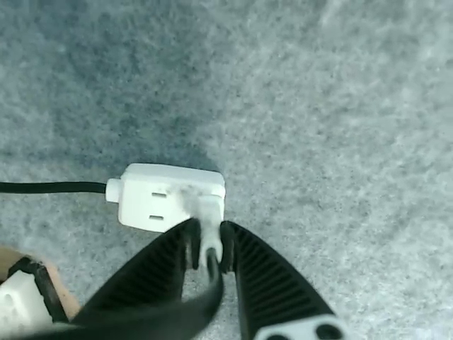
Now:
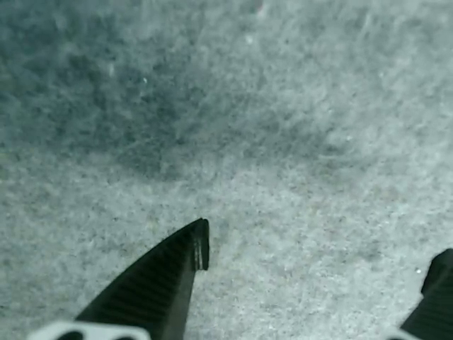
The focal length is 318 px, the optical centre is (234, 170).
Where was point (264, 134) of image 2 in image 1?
out of view
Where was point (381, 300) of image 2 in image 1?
out of view
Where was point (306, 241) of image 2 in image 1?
out of view
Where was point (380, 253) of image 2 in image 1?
out of view
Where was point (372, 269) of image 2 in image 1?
out of view
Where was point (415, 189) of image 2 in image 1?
out of view
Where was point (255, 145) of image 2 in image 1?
out of view
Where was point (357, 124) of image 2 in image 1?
out of view
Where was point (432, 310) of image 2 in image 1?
on the gripper
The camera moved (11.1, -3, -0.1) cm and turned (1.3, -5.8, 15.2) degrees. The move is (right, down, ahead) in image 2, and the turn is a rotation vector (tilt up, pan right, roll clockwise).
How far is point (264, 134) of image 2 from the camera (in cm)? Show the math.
Match in image 1: out of view, so can't triangulate
Estimated depth ≈ 12.9 cm
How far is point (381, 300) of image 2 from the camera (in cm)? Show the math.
Match in image 1: out of view, so can't triangulate
Estimated depth ≈ 16.4 cm
